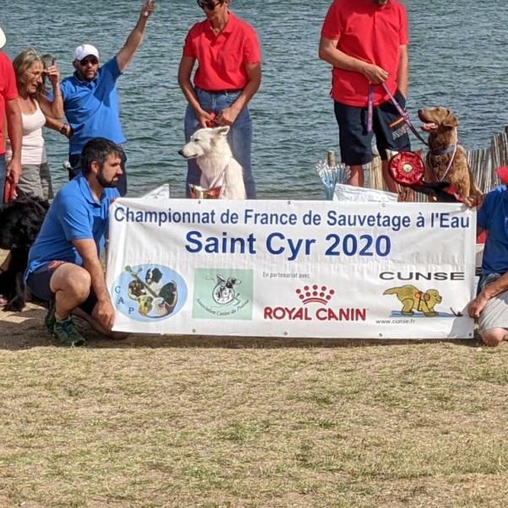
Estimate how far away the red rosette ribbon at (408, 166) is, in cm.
871.1
